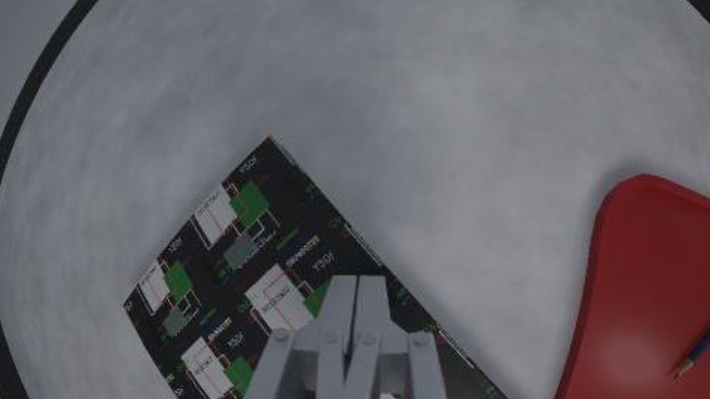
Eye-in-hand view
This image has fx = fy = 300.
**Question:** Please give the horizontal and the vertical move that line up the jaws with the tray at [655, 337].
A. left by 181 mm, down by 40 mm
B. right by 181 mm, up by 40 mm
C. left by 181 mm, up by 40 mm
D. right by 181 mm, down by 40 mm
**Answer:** D. right by 181 mm, down by 40 mm

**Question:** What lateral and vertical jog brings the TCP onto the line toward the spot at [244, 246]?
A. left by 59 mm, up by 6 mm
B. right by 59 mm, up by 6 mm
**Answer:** A. left by 59 mm, up by 6 mm

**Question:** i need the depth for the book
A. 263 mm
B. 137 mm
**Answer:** B. 137 mm

